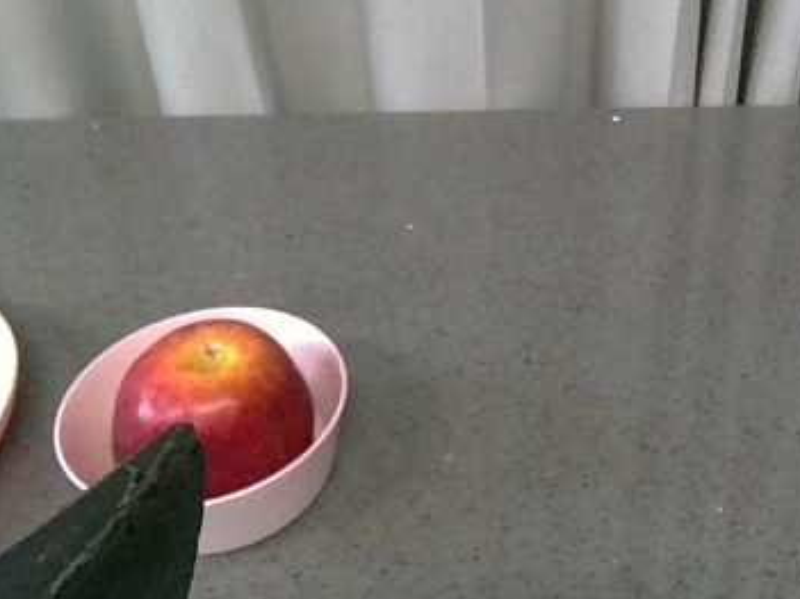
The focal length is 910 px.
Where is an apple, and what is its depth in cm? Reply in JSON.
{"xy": [217, 376], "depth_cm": 34.9}
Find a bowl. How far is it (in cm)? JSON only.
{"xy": [242, 518], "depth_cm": 35.3}
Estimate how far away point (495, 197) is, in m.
0.612
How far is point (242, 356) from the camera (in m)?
0.359
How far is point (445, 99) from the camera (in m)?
0.718
